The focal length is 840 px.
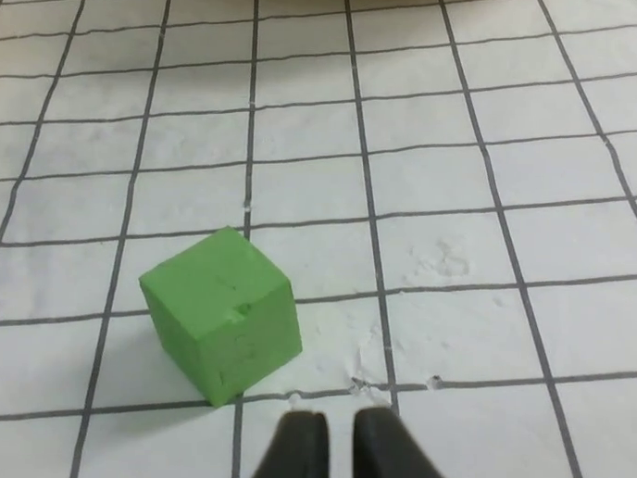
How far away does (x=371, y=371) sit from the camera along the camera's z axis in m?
0.266

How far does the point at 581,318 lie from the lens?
27.7 centimetres

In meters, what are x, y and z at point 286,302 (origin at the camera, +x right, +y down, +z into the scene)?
(-0.010, 0.019, 0.253)

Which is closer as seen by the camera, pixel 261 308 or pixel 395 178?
pixel 261 308

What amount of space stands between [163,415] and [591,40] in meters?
0.269

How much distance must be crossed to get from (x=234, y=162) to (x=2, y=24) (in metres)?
0.189

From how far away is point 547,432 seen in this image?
246 millimetres

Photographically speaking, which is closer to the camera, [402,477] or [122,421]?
[402,477]

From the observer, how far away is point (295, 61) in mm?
406

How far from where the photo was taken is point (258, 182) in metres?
0.340

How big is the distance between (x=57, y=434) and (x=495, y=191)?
0.182 metres

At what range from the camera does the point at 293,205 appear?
329mm

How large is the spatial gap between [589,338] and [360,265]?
8.1 centimetres

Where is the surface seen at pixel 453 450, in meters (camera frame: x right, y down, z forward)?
(0.039, 0.062, 0.244)

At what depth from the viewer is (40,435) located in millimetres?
257

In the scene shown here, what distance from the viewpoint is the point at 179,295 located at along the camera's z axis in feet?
0.812

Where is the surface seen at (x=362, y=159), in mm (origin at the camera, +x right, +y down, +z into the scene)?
(18, -33, 347)

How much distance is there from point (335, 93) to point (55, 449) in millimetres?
204

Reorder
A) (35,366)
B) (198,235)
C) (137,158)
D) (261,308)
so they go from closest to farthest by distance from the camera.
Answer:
(261,308)
(35,366)
(198,235)
(137,158)

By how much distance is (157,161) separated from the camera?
0.356 m

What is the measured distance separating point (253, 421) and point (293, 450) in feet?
0.524

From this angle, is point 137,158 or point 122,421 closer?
point 122,421

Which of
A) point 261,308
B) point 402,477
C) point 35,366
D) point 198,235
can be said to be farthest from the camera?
point 198,235
